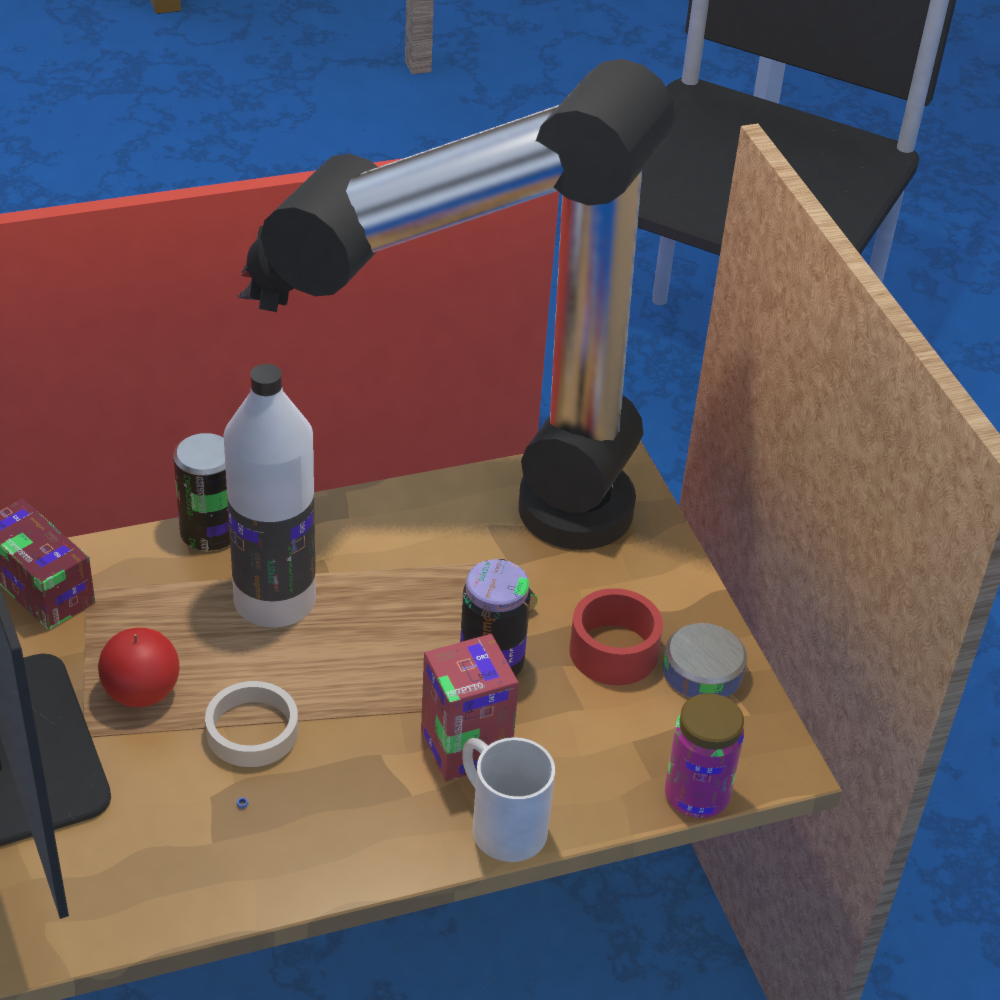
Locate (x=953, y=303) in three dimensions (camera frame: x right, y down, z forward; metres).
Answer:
(0.845, -0.366, 3.525)

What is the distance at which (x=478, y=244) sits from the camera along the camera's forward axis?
2424 mm

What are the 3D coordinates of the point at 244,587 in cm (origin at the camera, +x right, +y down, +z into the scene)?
(-26.7, 9.1, 197.4)

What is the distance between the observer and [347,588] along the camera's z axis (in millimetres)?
2049

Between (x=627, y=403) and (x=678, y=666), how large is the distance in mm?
314

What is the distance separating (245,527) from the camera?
1.910 m

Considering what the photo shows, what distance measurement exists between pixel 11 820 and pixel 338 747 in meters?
0.322

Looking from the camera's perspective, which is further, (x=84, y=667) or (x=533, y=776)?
(x=84, y=667)

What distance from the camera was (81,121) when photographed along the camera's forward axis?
3.816 m

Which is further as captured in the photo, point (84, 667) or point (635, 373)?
point (635, 373)

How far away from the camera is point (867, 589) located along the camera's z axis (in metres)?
1.929

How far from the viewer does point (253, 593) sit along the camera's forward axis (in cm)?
197.2

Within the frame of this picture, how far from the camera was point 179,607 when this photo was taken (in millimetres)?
2016

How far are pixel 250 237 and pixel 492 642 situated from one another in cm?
71.5

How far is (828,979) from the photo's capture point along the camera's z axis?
87.11 inches

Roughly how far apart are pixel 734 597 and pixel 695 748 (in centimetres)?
51.6

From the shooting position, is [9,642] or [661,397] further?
[661,397]

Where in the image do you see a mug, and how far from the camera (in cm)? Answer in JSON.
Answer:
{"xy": [505, 815], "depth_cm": 175.3}
